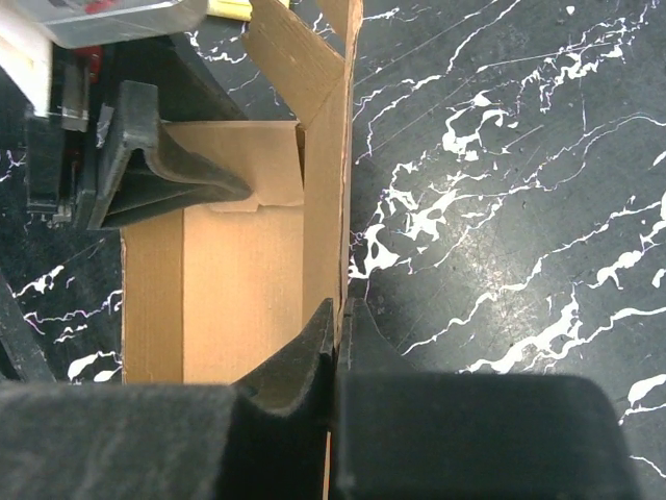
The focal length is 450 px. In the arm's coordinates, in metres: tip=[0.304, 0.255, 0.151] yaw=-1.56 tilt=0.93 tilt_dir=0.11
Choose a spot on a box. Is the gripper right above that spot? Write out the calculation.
Box: pixel (234, 266)
Where the gripper would land: (379, 294)
Offset right in the image ≈ -0.091 m
Offset up in the image ≈ 0.018 m
Image right, in the arm's axes = (cos(yaw), sin(yaw)) = (cos(-1.56), sin(-1.56)) = (0.011, -1.000)
Image up, in the arm's axes = (-sin(yaw), cos(yaw)) = (1.000, 0.011)
Move = offset right × image right + offset up × image up = -0.091 × (0.011, -1.000) + 0.018 × (1.000, 0.011) = (0.017, 0.091) m
Target = tip + move = (0.304, 0.255) + (0.017, 0.091) = (0.321, 0.346) m
Distance to move = √(0.017² + 0.091²) = 0.093 m
Lined up (within 0.02 m)? 0.093 ≥ 0.02, so no
